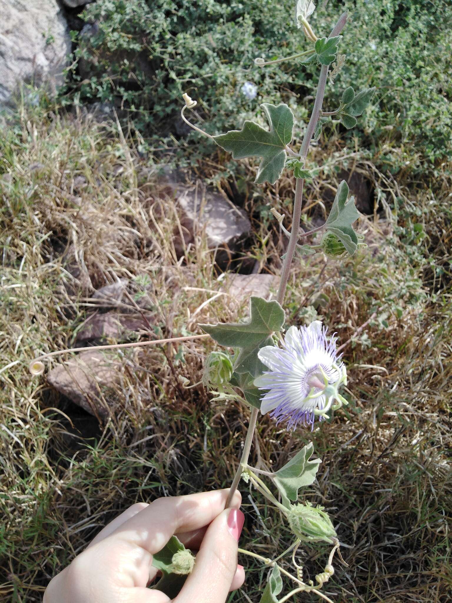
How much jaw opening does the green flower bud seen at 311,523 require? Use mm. 19 mm
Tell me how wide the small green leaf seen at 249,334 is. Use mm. 37 mm
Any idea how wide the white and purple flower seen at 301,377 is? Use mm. 50 mm
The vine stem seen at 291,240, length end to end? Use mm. 233 mm
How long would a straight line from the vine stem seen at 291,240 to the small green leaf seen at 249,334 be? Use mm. 48 mm
